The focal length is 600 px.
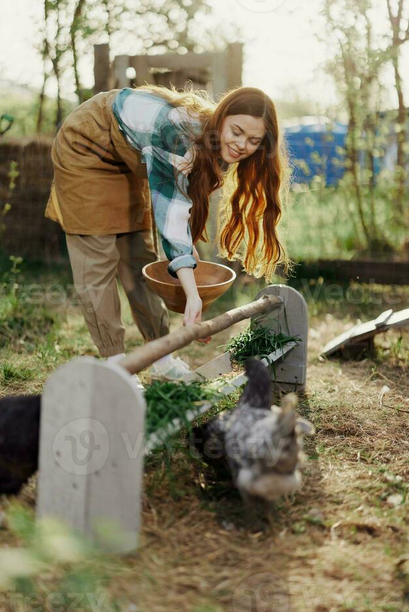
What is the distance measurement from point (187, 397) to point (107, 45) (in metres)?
4.10

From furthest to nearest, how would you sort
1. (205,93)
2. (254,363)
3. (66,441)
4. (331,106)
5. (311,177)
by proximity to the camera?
(311,177) → (331,106) → (205,93) → (254,363) → (66,441)

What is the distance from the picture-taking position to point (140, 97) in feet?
8.78

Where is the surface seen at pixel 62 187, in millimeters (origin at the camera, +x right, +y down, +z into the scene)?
(-723, -602, 3037)

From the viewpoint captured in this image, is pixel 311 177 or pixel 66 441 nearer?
pixel 66 441

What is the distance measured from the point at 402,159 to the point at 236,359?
389 centimetres

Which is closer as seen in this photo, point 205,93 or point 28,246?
point 205,93

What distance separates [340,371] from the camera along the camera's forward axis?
3.65 meters

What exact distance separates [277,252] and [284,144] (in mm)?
504

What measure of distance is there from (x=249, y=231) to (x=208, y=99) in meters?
0.74

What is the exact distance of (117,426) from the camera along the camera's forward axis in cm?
165

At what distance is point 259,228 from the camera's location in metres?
2.92

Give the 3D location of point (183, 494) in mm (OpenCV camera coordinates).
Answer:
(-72, 663, 2108)

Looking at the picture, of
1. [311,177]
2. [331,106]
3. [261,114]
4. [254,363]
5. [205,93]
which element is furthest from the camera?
[311,177]

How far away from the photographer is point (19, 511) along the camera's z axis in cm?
187

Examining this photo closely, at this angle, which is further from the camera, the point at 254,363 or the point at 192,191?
the point at 192,191

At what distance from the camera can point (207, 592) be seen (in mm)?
1636

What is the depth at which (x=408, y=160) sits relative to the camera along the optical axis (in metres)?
5.77

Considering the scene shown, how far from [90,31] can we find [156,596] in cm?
596

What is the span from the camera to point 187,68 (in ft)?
17.6

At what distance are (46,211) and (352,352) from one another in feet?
6.89

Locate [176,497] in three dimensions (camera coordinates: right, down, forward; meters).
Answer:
(-0.10, 0.67, 2.09)

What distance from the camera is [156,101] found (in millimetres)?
2610
